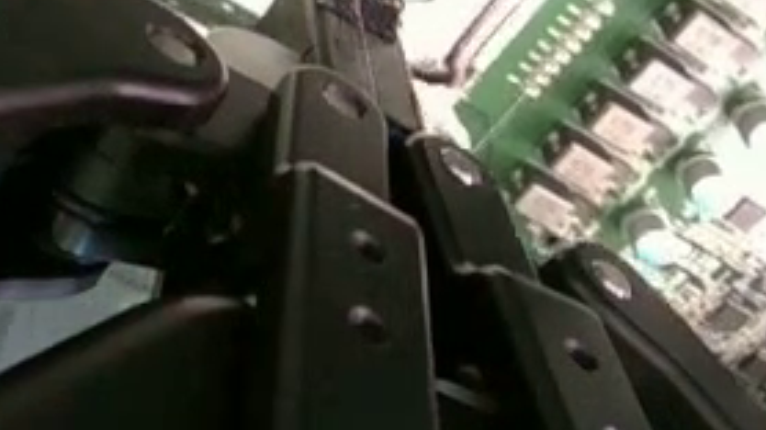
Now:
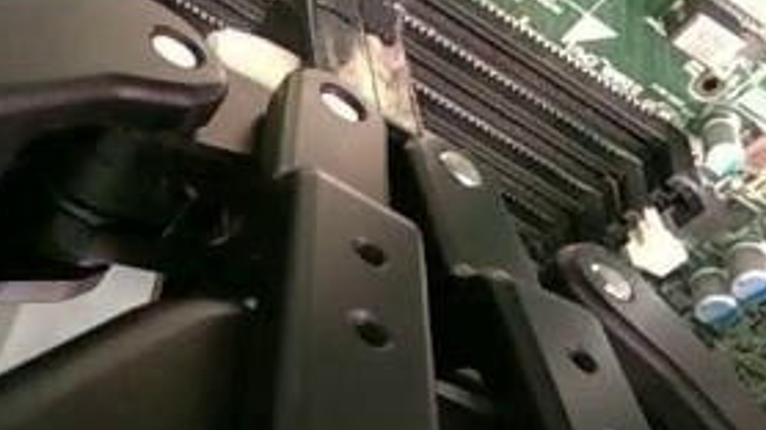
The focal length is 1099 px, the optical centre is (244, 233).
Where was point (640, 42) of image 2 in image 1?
hidden
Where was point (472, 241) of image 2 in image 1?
on the gripper
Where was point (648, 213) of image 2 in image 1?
hidden
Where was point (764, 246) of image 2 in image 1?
hidden
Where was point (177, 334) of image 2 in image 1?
on the gripper
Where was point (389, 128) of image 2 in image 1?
on the gripper
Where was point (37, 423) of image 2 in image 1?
on the gripper
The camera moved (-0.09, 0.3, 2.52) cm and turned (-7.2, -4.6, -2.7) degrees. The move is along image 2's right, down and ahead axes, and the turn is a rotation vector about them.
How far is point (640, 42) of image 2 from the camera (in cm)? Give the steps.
In image 1: hidden, so can't triangulate
Depth by eye ~ 18.6 cm
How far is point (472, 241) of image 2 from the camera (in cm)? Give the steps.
In image 1: it moves with the camera, so can't triangulate
Depth by eye ~ 12.0 cm
